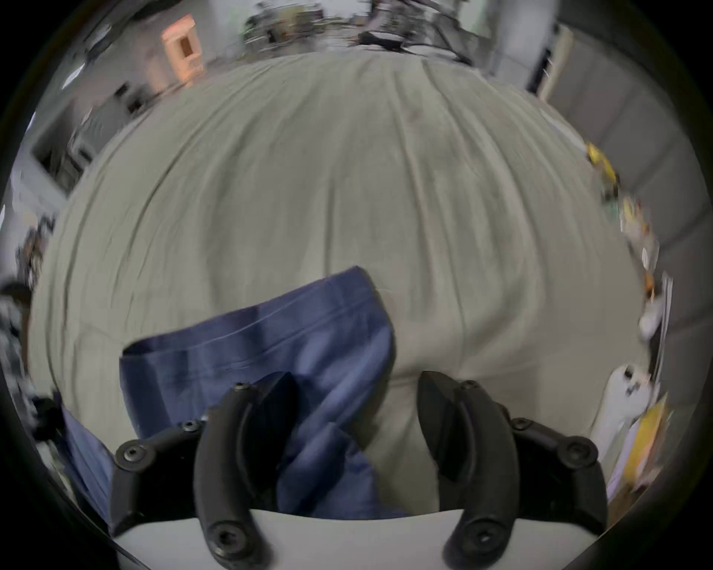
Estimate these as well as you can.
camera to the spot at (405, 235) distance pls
4.3 inches
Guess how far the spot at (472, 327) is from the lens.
3.8 inches
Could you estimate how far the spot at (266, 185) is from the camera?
4.6 inches
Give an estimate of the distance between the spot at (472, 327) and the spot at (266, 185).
5.7 inches
